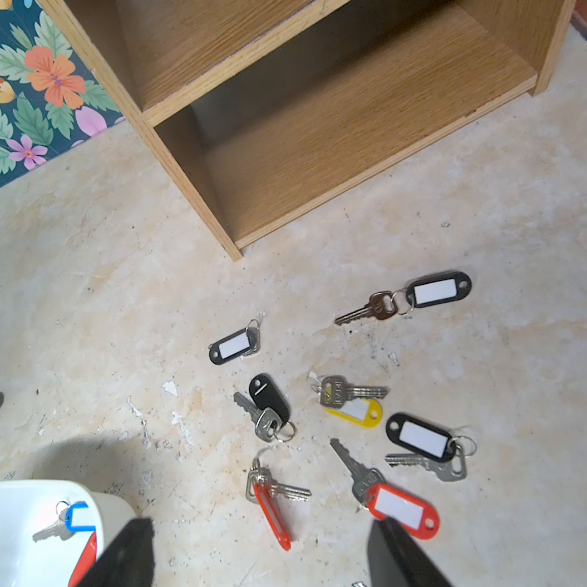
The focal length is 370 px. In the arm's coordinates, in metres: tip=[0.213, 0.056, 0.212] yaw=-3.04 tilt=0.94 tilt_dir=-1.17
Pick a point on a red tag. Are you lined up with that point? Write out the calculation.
Red tag: at (394, 504)
Spot straight below the gripper: (358, 517)
Offset right in the image: about 0.027 m
Offset up in the image: about 0.008 m
Image right, in the arm's axes = (cos(yaw), sin(yaw)) = (cos(-3.04), sin(-3.04)) = (-0.995, -0.101)
Image up, in the arm's axes = (-sin(yaw), cos(yaw)) = (0.101, -0.995)
Move = offset right * image right + offset up * image up = 0.027 * (-0.995, -0.101) + 0.008 * (0.101, -0.995) = (-0.026, -0.011) m
Target = tip + move = (0.213, 0.056) + (-0.026, -0.011) = (0.187, 0.045) m
Distance to move = sqrt((-0.026)^2 + (-0.011)^2) = 0.028 m
Lined up (within 0.02 m)? 0.028 >= 0.02, so no
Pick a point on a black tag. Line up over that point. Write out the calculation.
Black tag: at (420, 437)
Spot straight below the gripper: (358, 517)
Offset right in the image: about 0.050 m
Offset up in the image: about 0.051 m
Image right, in the arm's axes = (cos(yaw), sin(yaw)) = (cos(-3.04), sin(-3.04)) = (-0.995, -0.101)
Image up, in the arm's axes = (-sin(yaw), cos(yaw)) = (0.101, -0.995)
Move = offset right * image right + offset up * image up = 0.050 * (-0.995, -0.101) + 0.051 * (0.101, -0.995) = (-0.045, -0.056) m
Target = tip + move = (0.213, 0.056) + (-0.045, -0.056) = (0.168, 0.000) m
Distance to move = sqrt((-0.045)^2 + (-0.056)^2) = 0.072 m
Already lined up (within 0.02 m)? 0.072 >= 0.02, so no
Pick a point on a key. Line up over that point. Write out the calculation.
Key: at (379, 309)
Spot straight below the gripper: (358, 517)
Offset right in the image: about 0.034 m
Offset up in the image: about 0.150 m
Image right, in the arm's axes = (cos(yaw), sin(yaw)) = (cos(-3.04), sin(-3.04)) = (-0.995, -0.101)
Image up, in the arm's axes = (-sin(yaw), cos(yaw)) = (0.101, -0.995)
Move = offset right * image right + offset up * image up = 0.034 * (-0.995, -0.101) + 0.150 * (0.101, -0.995) = (-0.019, -0.153) m
Target = tip + move = (0.213, 0.056) + (-0.019, -0.153) = (0.194, -0.097) m
Distance to move = sqrt((-0.019)^2 + (-0.153)^2) = 0.154 m
Already lined up (within 0.02 m)? 0.154 >= 0.02, so no
